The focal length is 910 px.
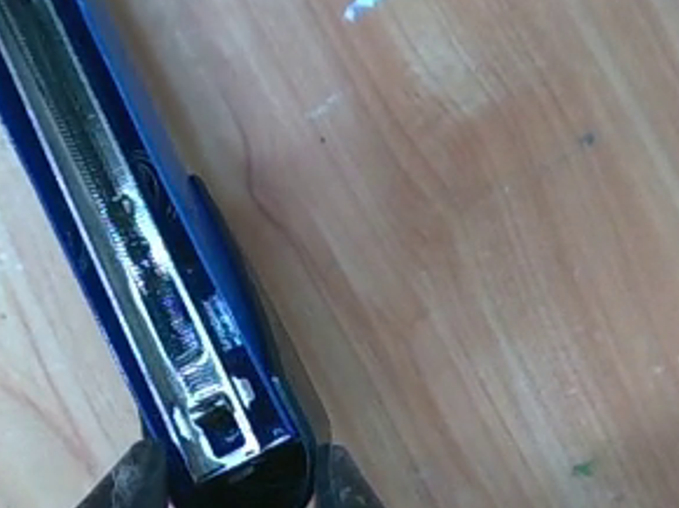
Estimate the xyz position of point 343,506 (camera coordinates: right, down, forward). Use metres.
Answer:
(0.000, 0.031, 0.110)

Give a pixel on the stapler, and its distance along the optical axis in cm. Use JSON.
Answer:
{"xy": [66, 120], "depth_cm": 16.0}

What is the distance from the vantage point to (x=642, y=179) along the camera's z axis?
188 millimetres

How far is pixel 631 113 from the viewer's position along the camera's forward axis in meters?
0.188

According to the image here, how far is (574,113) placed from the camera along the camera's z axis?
189 mm

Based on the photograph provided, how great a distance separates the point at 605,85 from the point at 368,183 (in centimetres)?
5.0

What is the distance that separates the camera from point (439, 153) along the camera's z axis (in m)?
0.190

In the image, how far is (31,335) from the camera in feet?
0.637

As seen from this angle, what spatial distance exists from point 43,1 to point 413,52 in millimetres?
73

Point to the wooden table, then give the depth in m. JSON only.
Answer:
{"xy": [666, 307], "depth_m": 0.188}

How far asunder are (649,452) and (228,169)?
10.5 centimetres

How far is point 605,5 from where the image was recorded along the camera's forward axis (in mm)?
188

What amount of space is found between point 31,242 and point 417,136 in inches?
3.34

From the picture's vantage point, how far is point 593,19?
0.188 meters

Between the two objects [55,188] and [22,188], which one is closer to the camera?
[55,188]

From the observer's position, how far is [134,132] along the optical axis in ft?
0.520

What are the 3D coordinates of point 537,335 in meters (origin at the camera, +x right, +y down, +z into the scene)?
(0.040, 0.017, 0.189)

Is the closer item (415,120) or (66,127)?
(66,127)
